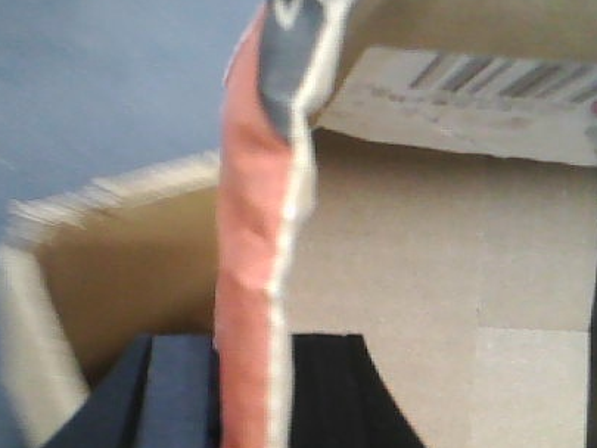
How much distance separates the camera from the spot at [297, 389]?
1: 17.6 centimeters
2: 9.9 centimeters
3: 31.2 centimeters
2: 9.9 centimeters
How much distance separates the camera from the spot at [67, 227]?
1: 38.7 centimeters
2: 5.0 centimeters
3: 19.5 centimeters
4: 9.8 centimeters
1: 38.7 centimeters
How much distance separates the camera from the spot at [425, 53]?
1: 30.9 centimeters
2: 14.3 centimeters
2: 14.3 centimeters
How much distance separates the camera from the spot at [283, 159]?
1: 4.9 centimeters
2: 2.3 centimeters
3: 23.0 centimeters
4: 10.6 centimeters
4: 10.6 centimeters
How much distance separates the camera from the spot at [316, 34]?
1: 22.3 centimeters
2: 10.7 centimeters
2: 10.7 centimeters
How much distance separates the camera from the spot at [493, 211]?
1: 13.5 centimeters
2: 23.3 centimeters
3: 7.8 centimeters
2: 23.3 centimeters
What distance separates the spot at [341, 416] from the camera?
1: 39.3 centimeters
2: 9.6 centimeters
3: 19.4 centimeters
2: 9.6 centimeters
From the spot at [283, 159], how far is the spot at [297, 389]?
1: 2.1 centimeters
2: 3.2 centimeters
2: 3.2 centimeters
